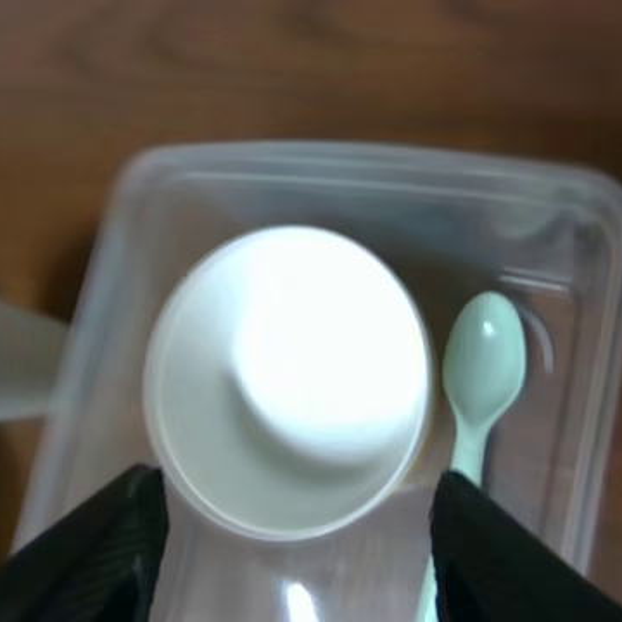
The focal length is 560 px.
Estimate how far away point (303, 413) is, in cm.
25.3
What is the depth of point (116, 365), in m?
0.228
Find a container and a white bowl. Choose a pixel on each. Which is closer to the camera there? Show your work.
Container: pixel (479, 223), depth ≈ 16.4 cm
White bowl: pixel (287, 374), depth ≈ 25.8 cm
Comparison: 16.4 < 25.8
Closer: container
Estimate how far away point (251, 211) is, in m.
0.223
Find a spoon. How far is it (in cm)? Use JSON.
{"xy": [488, 344], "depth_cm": 23.1}
